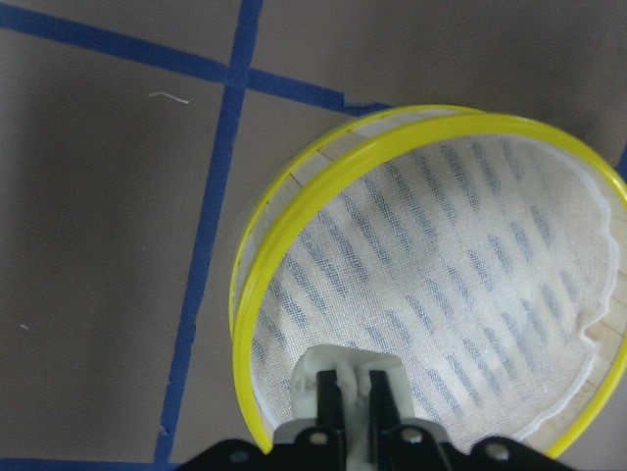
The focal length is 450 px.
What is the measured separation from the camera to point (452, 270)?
0.25 meters

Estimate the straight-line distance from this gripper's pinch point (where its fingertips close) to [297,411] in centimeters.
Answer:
1.9

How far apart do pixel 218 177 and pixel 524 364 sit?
21.9cm

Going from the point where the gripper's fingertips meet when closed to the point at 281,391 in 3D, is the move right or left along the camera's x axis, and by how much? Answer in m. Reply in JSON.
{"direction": "left", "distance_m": 0.032}

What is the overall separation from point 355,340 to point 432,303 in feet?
0.16

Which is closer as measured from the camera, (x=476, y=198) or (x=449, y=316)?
(x=476, y=198)

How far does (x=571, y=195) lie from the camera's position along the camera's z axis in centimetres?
24.6

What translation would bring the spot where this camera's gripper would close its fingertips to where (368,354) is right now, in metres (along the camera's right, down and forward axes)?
(0.006, -0.016, 0.002)

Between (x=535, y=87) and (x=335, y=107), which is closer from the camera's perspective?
(x=335, y=107)

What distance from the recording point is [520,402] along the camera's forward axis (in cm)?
29.0

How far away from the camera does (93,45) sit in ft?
0.66

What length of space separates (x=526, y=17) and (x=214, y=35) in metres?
0.17

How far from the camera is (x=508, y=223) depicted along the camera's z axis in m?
0.25

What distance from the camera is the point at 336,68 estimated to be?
22.8 cm

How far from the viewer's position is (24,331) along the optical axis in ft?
0.77

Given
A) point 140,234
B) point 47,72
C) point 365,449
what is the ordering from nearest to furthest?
1. point 365,449
2. point 47,72
3. point 140,234

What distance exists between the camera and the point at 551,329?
0.28 meters

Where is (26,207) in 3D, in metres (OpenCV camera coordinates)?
(-0.139, -0.013, 0.216)

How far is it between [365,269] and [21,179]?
173mm

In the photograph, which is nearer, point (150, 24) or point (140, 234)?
point (150, 24)

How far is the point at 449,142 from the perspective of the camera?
227 mm

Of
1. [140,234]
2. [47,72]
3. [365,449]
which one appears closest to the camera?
[365,449]

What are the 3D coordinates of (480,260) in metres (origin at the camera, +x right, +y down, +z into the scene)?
(0.091, 0.014, 0.255)

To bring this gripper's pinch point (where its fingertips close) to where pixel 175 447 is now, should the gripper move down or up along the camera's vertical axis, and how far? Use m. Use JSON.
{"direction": "down", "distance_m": 0.072}

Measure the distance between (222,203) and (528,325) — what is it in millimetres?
197

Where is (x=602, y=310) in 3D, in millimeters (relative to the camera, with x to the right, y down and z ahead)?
(170, 45, 270)

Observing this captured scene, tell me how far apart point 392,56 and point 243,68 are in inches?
3.00
